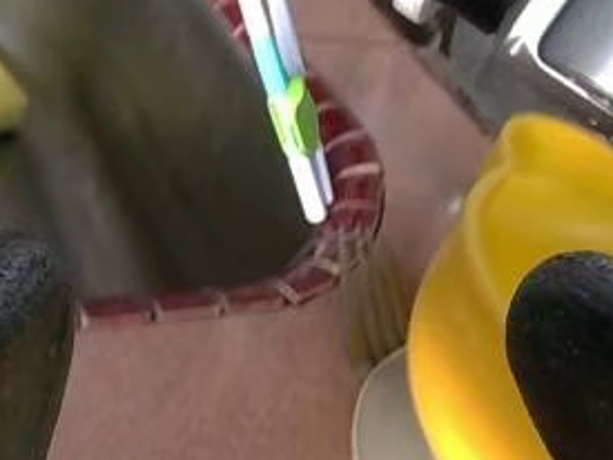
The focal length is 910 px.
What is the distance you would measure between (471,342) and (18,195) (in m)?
0.335

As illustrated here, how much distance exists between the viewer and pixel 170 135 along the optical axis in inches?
16.11

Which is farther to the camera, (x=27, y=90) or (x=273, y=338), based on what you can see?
(x=27, y=90)

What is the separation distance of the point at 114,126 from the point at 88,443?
11.43 inches

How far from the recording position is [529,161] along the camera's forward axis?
225 mm

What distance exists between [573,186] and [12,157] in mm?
332

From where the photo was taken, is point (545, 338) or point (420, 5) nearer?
point (545, 338)

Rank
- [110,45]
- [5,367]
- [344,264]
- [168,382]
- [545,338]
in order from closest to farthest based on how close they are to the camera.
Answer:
[5,367] → [545,338] → [168,382] → [344,264] → [110,45]

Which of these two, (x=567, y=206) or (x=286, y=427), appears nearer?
(x=286, y=427)

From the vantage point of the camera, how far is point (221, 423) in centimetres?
19.7

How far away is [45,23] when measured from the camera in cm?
47.6

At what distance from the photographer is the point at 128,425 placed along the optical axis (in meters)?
0.186

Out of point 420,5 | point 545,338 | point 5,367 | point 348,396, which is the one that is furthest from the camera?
point 420,5

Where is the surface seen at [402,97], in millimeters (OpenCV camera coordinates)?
(37, -52, 356)

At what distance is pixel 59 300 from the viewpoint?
3.69 inches

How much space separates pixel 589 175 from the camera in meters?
0.227

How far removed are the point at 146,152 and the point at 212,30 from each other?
0.077 meters

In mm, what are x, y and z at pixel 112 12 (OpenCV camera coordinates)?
(-98, -110, 442)

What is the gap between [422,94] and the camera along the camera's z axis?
0.366 m

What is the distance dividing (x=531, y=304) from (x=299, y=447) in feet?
0.364

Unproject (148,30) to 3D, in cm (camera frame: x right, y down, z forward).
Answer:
(-7.5, -9.5, 41.8)

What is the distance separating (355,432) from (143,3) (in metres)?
0.274

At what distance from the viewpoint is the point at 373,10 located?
16.36 inches
